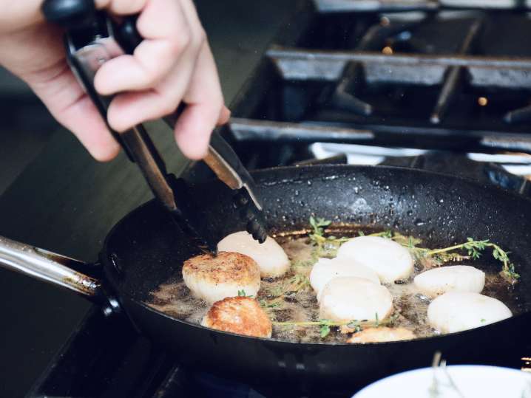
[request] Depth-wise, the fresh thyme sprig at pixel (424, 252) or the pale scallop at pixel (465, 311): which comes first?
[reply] Should be the pale scallop.
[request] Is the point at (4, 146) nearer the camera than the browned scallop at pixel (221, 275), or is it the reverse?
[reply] The browned scallop at pixel (221, 275) is in front.
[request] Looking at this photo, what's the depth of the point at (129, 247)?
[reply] The point at (129, 247) sits about 65.6 centimeters away.
